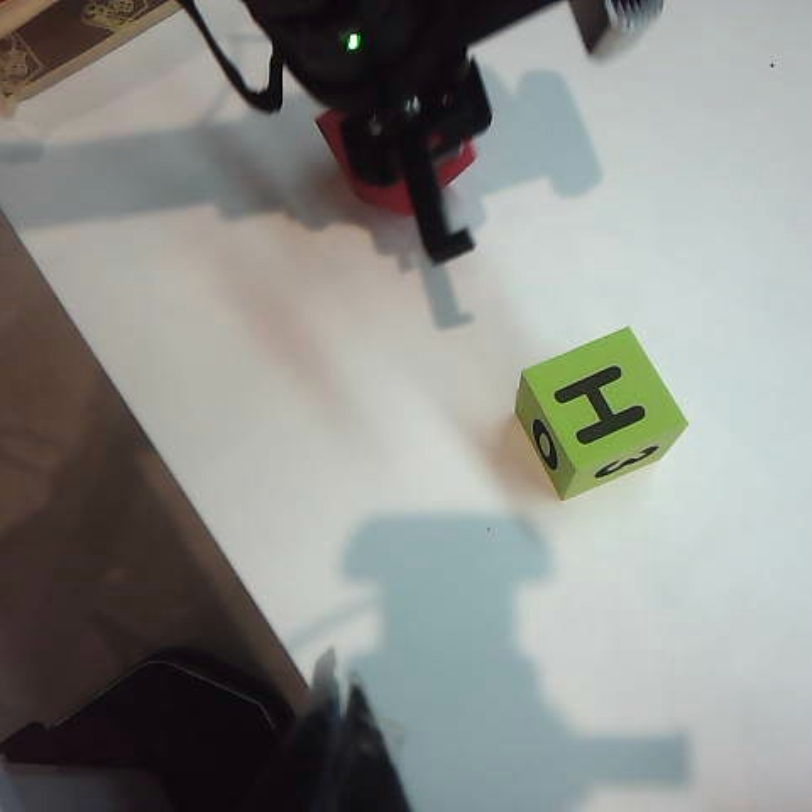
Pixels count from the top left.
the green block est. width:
0.062 m
